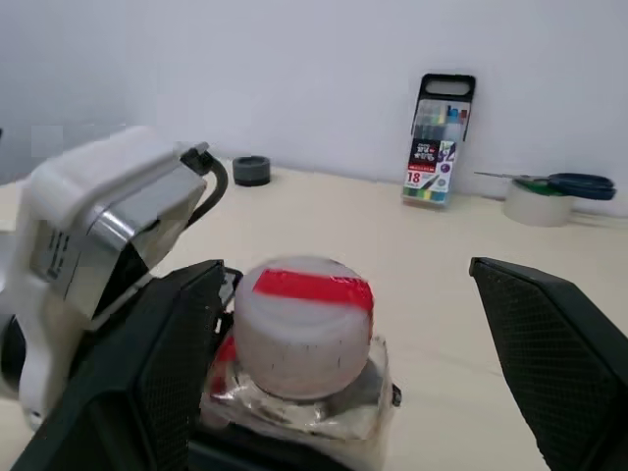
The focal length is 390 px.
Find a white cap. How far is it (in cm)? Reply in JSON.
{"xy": [301, 348], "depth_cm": 9.7}
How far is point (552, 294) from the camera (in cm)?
7.3
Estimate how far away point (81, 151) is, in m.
0.102
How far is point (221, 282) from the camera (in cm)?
9.6
